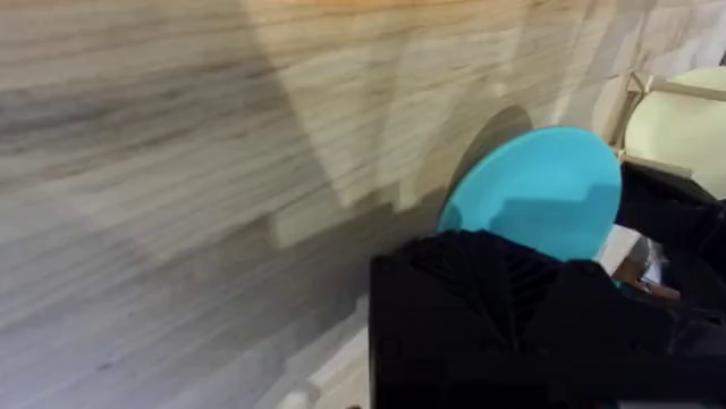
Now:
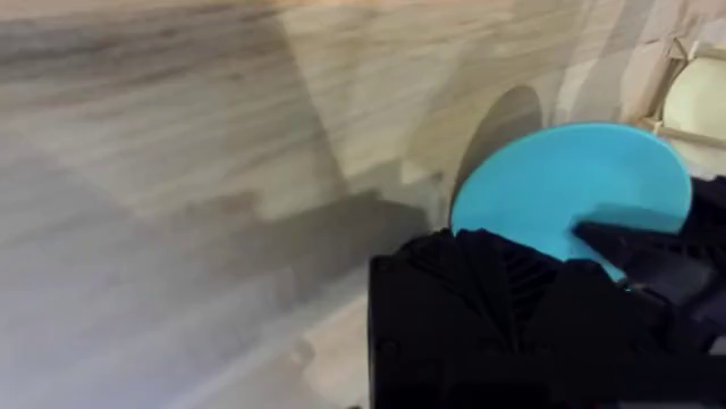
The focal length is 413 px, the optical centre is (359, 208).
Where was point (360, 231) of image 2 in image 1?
[359, 279]
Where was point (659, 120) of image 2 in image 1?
[622, 148]
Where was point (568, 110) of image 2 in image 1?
hidden
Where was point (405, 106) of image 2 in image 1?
[403, 151]
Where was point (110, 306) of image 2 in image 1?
[99, 390]
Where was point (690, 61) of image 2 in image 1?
[646, 94]
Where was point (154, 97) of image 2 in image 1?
[156, 161]
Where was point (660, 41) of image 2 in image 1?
[620, 75]
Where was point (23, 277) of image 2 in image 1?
[0, 372]
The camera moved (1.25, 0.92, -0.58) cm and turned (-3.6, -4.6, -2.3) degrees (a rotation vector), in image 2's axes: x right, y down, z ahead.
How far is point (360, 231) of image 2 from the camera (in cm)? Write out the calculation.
Same point in image 1: (359, 279)
Lens distortion: small
Without the rotation = (359, 279) rotated by (3.6, 4.6, 2.3) degrees = (390, 253)
Parallax in x = 390 - 360 = 30 px
Pixels from centre = 390 - 359 = 31 px
Depth = (focal length * move right - pixels from centre * move ahead) / parallax = (413 * 1.25 - 31 * (-0.58)) / 30 = (516.25 - (-17.98)) / 30 = 534.23 / 30 = 17.8 cm
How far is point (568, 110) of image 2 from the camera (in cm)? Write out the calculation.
Same point in image 1: hidden, so can't triangulate
Estimated depth ≈ 26.6 cm
